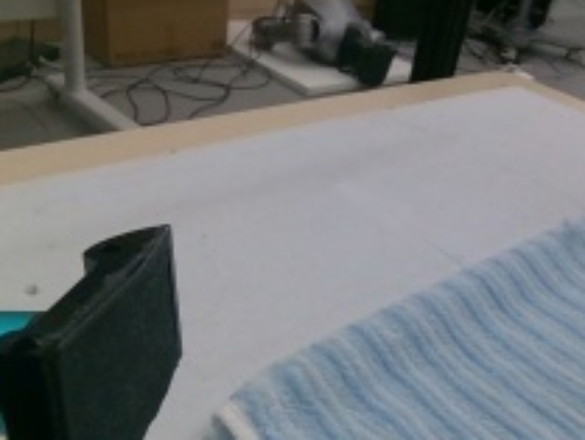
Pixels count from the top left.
* **closest to lens, the surface at column 197, row 127 or the towel at pixel column 482, row 413:** the towel at pixel column 482, row 413
* **true distance the surface at column 538, row 113 to the surface at column 538, row 276:** 28.9 cm
* **distant one of the surface at column 320, row 197, the surface at column 12, row 49:** the surface at column 12, row 49
* **the surface at column 393, row 211 z distance from camera:** 36.0 cm
* **camera depth of the surface at column 432, row 273:** 31.0 cm
* **est. distance the surface at column 197, row 127 to the towel at pixel column 482, row 413:** 29.2 cm
* **distance camera to the surface at column 538, row 276:** 31.0 cm
